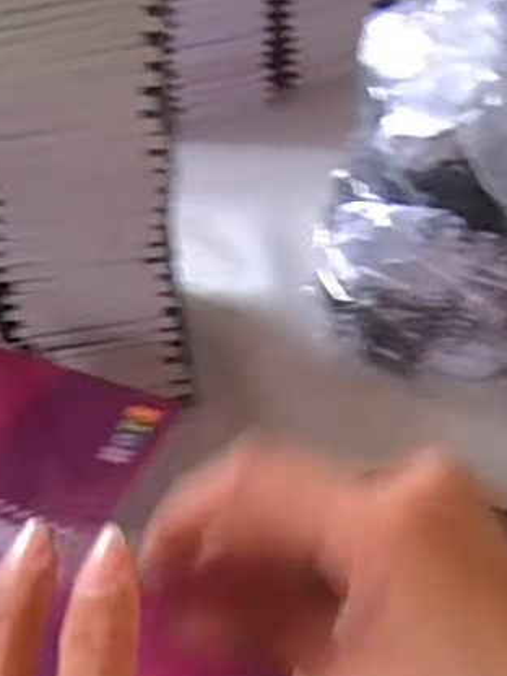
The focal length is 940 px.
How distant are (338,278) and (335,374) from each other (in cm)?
6.1

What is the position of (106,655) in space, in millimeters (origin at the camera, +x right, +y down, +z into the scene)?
(-30, 64, 190)

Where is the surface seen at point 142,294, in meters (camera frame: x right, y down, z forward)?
(-0.059, -0.023, 0.493)

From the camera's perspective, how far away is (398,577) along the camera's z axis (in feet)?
0.715

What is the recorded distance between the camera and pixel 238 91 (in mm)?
807

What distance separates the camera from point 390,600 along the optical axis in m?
0.218

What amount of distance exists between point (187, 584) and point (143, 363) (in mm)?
284

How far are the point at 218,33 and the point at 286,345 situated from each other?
0.321m

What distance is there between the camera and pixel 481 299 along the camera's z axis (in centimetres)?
51.6

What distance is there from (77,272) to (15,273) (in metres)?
0.031

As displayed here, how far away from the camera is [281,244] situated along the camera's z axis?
0.662 metres

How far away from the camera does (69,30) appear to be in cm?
38.8

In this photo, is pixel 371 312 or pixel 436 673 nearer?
pixel 436 673

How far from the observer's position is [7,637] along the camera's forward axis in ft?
0.640

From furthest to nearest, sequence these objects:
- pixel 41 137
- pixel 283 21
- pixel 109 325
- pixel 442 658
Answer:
1. pixel 283 21
2. pixel 109 325
3. pixel 41 137
4. pixel 442 658

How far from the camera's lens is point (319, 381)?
55.3 centimetres

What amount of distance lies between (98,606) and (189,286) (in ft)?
1.439

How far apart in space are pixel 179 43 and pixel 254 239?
208 millimetres

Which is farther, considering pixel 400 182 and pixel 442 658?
pixel 400 182

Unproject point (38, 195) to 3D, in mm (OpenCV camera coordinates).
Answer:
(-102, -67, 437)

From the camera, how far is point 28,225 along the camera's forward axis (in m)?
0.450

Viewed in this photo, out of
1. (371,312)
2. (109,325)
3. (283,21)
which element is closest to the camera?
(109,325)
